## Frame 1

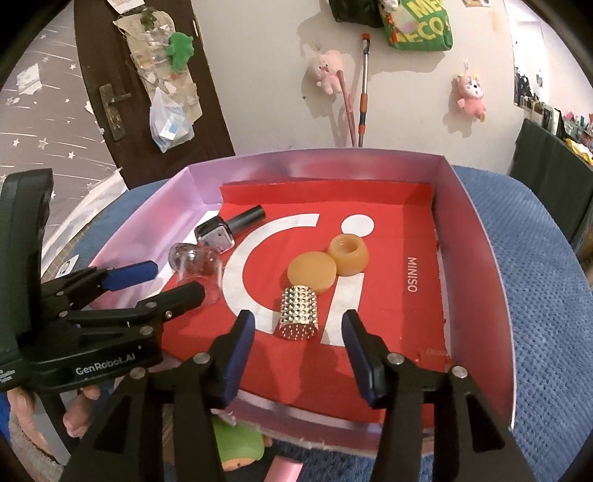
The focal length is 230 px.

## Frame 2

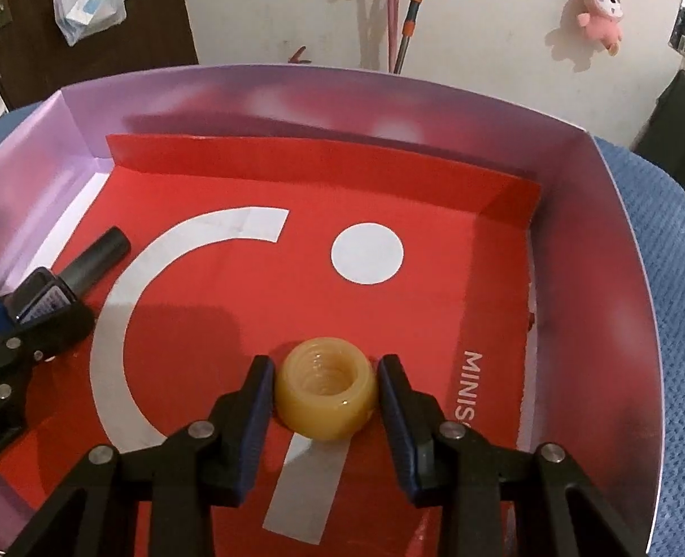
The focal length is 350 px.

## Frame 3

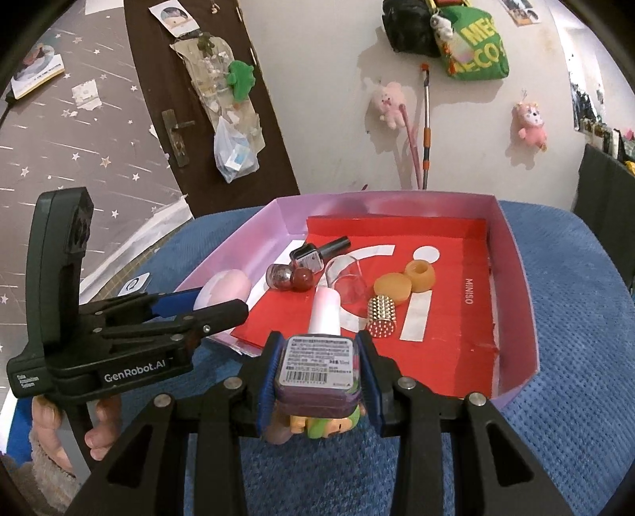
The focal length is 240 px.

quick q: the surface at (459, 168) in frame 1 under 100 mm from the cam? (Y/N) N
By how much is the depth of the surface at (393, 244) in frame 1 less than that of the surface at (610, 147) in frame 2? 42 mm
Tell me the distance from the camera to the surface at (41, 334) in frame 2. About 108 mm
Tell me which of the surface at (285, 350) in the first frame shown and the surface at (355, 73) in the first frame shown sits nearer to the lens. The surface at (285, 350) in the first frame shown
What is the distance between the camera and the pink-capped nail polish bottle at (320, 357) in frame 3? About 99 mm
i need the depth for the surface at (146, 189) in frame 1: About 471 mm
